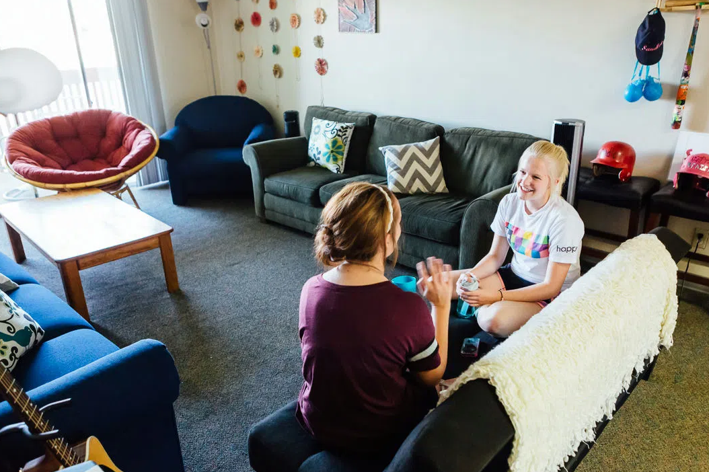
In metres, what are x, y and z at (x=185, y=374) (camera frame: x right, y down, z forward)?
(-0.76, 0.62, 2.44)

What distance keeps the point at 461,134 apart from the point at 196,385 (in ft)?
7.38

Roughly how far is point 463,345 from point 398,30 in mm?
2807

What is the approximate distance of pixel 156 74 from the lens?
516 cm

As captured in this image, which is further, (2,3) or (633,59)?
(2,3)

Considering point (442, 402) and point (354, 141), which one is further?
point (354, 141)

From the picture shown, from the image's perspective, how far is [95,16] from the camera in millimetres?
4846

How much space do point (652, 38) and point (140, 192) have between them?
4307 millimetres

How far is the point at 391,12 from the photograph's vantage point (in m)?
3.95

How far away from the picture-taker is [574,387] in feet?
4.22

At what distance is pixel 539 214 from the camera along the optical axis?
1.99m

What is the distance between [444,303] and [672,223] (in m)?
2.28

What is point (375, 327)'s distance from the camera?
1.21 m

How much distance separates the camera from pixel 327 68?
178 inches

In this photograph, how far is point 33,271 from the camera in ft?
11.6

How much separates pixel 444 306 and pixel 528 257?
81cm

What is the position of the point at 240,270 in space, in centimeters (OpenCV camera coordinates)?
(-73, 22, 346)

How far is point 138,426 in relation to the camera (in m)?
1.59

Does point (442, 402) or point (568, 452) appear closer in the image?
point (442, 402)

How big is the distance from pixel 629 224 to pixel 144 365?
2470 millimetres

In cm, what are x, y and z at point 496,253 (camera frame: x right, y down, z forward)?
(59, 7, 220)

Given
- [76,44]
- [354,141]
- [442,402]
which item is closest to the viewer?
[442,402]

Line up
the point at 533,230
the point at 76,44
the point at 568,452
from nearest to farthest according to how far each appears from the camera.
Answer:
the point at 568,452
the point at 533,230
the point at 76,44
